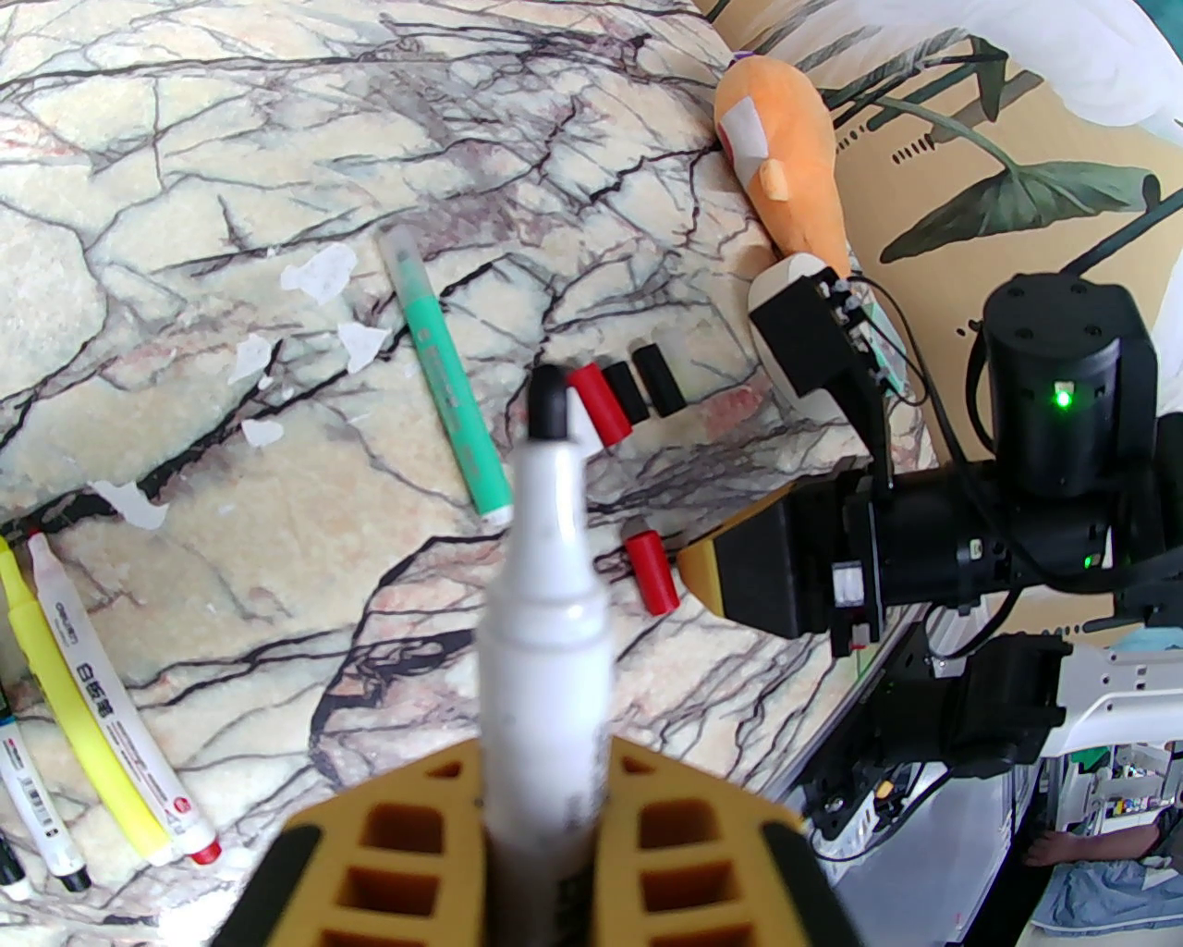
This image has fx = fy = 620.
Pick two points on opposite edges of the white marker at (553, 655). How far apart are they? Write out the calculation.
Physical size ≈ 1.3 cm
Edges: (478, 659), (612, 653)
Size in pixels = √((612 − 478)² + (659 − 653)²) = 134 px
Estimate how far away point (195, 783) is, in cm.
16.3
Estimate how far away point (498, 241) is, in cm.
29.2
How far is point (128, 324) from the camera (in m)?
0.19
